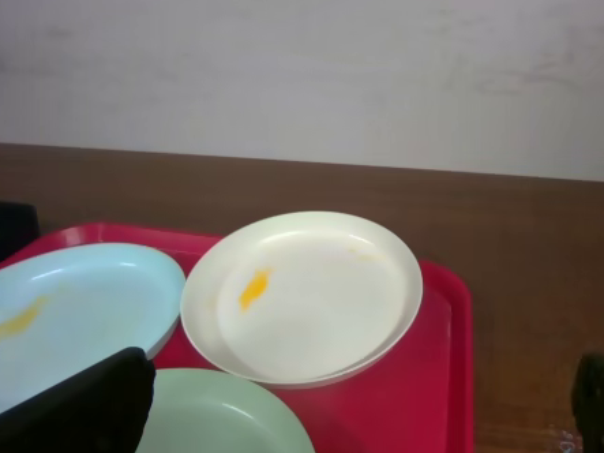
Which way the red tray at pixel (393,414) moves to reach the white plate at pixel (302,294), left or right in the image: left.
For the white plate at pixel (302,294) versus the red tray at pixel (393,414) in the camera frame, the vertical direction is up.
